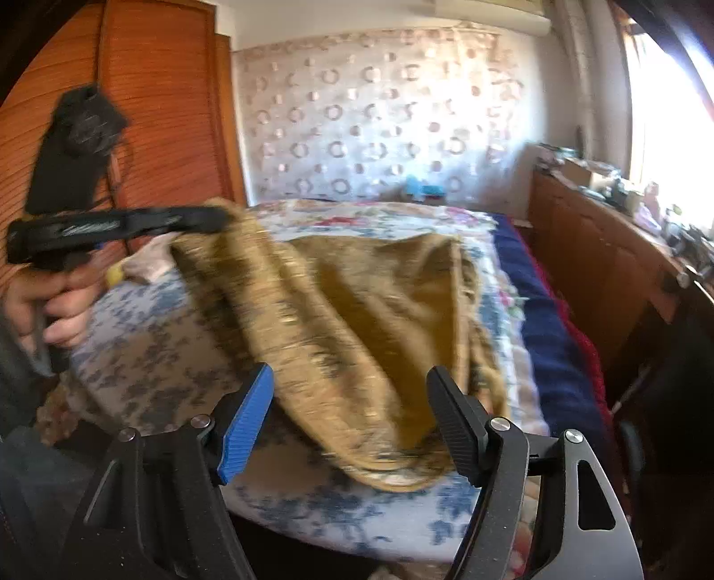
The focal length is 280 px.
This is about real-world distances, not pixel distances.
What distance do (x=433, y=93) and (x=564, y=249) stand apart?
1.407 metres

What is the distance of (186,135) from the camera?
0.970 m

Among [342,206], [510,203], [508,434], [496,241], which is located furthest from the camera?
[510,203]

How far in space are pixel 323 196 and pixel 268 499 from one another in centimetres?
231.5

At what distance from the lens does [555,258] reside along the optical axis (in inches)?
55.16

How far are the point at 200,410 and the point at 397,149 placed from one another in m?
2.135

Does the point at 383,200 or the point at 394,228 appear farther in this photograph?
the point at 383,200

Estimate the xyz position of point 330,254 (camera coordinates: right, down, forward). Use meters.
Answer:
(-0.029, -0.062, 0.402)

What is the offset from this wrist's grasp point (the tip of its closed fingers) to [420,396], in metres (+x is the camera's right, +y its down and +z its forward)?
(0.049, 0.035, 0.054)

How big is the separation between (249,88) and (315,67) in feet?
2.024

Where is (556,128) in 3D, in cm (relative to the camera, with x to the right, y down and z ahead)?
(160.9, -131.0, 138.5)

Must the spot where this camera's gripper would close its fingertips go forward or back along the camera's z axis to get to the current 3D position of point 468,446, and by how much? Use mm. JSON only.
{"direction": "back", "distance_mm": 63}

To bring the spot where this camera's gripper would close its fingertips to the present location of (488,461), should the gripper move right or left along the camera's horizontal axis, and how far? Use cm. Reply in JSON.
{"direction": "right", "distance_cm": 3.7}

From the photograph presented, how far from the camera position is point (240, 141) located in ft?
6.700

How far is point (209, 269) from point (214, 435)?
11.2 cm

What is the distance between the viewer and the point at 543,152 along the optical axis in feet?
4.712

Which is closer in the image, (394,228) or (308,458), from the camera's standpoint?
(308,458)

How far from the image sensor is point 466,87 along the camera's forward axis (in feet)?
4.701

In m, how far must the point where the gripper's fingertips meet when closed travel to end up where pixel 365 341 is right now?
0.111

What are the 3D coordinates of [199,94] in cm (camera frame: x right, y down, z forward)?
(-75.9, -101.8, 94.7)

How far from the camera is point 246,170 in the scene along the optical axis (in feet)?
7.272

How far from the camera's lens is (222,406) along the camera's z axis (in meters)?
0.078

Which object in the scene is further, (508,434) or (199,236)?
(199,236)

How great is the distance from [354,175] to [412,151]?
0.503m

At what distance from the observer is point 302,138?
6.434 ft

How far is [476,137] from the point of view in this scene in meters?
1.637

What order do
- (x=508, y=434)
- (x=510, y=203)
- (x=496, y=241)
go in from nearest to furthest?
(x=508, y=434), (x=496, y=241), (x=510, y=203)
